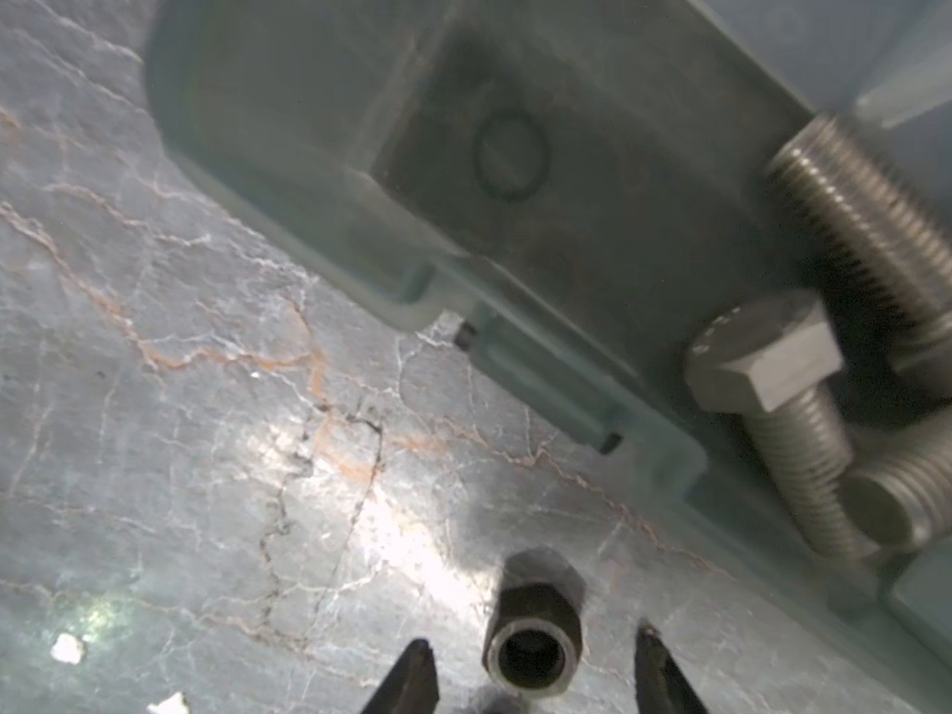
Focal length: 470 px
If the image were mistakenly rotated 180 degrees, which side of centre would the white fleck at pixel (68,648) land on, left or right? Right
If the black nut at pixel (534,645) stays put and the white fleck is nudged so they separate, which way is the white fleck nudged, left or right, as the camera sees it? Left
